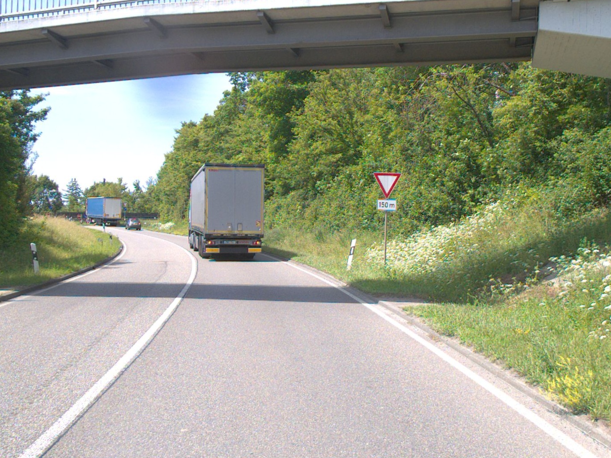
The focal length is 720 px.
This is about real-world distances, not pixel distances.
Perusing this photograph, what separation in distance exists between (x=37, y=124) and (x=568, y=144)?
21.0 m

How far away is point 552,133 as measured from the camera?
886 inches

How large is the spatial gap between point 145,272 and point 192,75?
9.27 meters

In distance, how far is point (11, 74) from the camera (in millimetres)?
17096

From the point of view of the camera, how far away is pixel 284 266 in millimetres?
26961

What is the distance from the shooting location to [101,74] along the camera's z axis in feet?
55.7

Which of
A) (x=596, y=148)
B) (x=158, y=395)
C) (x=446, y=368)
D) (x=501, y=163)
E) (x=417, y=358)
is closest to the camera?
(x=158, y=395)

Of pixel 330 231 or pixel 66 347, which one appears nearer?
pixel 66 347

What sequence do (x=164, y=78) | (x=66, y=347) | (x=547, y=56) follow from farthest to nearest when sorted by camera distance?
(x=164, y=78) > (x=547, y=56) > (x=66, y=347)

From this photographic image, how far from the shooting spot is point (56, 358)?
8.47 meters

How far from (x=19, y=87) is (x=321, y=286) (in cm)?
877

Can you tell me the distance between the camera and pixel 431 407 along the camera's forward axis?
20.4 feet

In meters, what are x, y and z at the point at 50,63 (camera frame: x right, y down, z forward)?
(-5.32, -3.30, 15.06)

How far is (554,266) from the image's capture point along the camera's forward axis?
14.3m

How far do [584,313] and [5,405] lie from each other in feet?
25.2

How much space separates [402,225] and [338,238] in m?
5.75

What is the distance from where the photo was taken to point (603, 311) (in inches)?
396

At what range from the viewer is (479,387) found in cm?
700

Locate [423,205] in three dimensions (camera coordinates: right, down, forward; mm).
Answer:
(4189, -799, 25693)

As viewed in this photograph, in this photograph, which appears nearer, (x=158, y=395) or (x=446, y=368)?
(x=158, y=395)

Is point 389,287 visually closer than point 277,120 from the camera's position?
Yes

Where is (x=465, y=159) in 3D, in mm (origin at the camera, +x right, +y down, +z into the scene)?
(5197, -2169, 23561)

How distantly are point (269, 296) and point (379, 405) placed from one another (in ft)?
31.7
